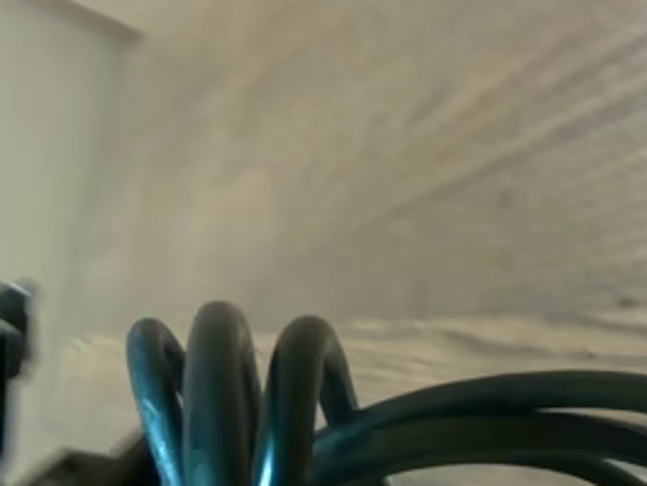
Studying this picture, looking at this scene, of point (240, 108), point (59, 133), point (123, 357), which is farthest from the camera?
point (59, 133)

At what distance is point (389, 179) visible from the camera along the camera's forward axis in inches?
16.96

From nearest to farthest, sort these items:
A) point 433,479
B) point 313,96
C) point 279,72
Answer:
point 433,479
point 313,96
point 279,72

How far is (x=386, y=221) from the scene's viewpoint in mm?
422

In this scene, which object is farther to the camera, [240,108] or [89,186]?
[89,186]

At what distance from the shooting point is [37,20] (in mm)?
988

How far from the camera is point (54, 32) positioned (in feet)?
3.27

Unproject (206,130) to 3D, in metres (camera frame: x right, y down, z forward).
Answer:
(-0.103, -0.097, 0.699)

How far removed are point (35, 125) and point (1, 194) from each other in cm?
9.7

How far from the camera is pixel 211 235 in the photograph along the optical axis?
2.037 ft

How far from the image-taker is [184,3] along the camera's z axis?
87.5cm

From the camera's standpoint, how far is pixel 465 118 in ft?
1.28

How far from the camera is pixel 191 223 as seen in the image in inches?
26.25

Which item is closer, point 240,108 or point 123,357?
point 240,108

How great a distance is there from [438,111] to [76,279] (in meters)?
0.65

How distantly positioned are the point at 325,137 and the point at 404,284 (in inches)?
5.84

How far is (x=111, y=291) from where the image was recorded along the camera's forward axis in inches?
31.86

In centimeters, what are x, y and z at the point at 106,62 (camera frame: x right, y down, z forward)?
(-28.0, -23.0, 102.5)

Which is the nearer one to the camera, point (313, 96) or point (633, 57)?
point (633, 57)

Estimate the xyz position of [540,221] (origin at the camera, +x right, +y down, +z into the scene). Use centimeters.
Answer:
(8.7, -0.8, 33.0)

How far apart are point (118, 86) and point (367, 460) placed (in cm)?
97.9

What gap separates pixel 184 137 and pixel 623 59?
0.49 meters

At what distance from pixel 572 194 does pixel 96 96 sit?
31.88 inches
